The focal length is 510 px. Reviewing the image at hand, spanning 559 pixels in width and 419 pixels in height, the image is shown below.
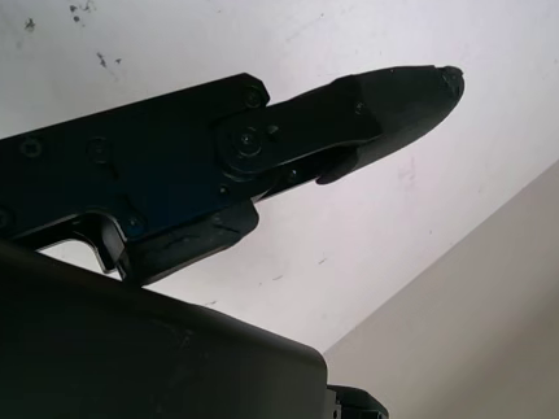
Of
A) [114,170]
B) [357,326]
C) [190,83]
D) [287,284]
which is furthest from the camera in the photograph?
[357,326]

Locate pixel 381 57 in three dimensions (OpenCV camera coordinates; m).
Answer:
(0.070, -0.104, 0.353)

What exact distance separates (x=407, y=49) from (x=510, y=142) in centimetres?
27.3

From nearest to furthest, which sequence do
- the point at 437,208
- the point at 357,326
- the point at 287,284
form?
the point at 287,284 → the point at 437,208 → the point at 357,326

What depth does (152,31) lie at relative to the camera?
24.2 cm

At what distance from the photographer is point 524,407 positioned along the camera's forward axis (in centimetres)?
62.1

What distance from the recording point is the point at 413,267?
2.042ft

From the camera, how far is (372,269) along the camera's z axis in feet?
1.798

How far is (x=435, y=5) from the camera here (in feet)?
1.162

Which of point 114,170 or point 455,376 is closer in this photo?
point 114,170

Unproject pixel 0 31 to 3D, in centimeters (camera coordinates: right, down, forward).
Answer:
(-11.1, -7.0, 20.4)

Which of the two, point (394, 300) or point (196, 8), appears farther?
point (394, 300)

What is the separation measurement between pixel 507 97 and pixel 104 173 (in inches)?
20.06

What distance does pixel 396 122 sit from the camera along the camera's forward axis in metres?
0.104

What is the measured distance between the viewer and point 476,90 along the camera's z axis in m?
0.460

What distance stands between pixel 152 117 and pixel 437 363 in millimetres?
615

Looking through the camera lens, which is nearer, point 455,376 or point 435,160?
point 435,160

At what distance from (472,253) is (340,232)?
0.291 meters

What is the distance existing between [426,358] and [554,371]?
0.568 feet

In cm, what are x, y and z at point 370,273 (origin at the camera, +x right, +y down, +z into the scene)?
(9.8, 6.9, 54.8)

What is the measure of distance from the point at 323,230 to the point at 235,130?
35.3 centimetres

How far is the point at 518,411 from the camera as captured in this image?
2.028 feet

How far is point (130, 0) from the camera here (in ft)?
0.745
